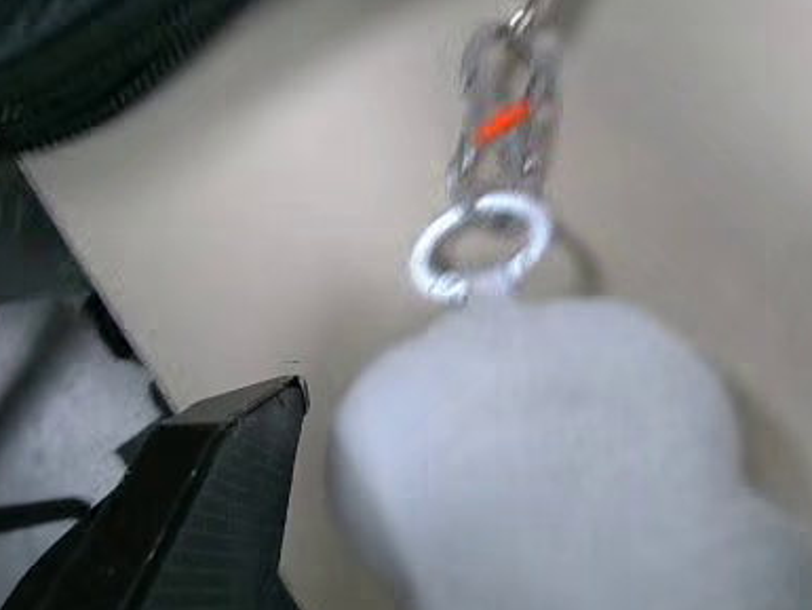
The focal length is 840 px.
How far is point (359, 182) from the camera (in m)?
0.138
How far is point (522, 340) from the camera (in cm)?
10.0
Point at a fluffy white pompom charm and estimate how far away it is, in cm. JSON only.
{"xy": [581, 541], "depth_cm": 8.9}
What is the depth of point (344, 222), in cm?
13.7
